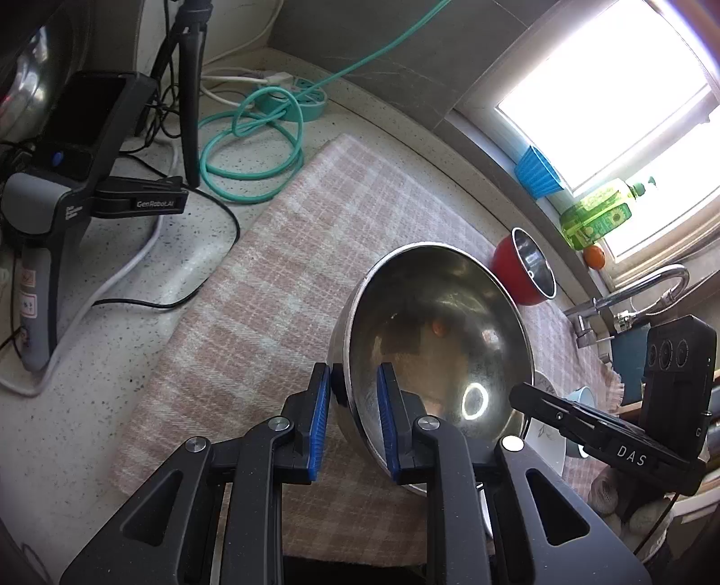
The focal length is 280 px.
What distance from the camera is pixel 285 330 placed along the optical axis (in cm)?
19.7

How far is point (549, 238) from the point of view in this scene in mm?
484

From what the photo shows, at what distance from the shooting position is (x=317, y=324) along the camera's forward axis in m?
0.211

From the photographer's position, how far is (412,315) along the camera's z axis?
0.172 metres

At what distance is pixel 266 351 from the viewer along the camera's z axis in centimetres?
18.5

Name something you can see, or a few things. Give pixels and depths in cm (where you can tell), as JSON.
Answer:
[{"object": "blue cup", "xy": [536, 171], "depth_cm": 40.0}, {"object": "pink checked cloth", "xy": [288, 279], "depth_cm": 21.3}, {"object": "tap", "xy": [630, 293]}, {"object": "green bottle", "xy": [594, 216]}, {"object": "power strip", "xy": [311, 97]}, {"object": "large steel bowl", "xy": [439, 333], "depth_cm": 17.8}]

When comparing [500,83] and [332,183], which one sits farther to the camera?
[500,83]

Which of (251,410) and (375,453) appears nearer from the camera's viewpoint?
(375,453)

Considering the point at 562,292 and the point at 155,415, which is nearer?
the point at 155,415

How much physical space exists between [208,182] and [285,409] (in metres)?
0.237

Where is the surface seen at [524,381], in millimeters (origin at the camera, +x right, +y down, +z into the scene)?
(119, 58, 162)

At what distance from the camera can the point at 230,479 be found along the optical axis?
0.209 feet

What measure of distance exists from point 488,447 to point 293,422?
0.201 feet

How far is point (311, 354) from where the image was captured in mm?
200

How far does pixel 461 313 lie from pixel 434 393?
0.190 ft

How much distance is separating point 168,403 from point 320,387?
0.118 m

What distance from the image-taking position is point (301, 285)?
21.6 cm

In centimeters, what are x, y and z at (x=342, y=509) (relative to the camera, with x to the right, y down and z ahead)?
(-1.0, 15.8, 16.4)
